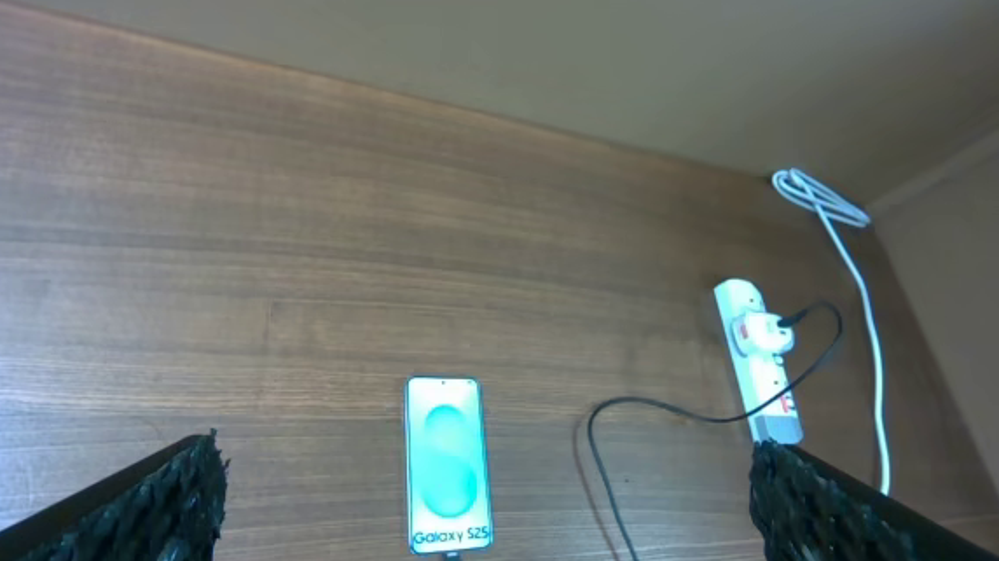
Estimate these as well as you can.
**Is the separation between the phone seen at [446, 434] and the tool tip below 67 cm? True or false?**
True

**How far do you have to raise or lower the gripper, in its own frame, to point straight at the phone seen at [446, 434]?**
28.0 cm down

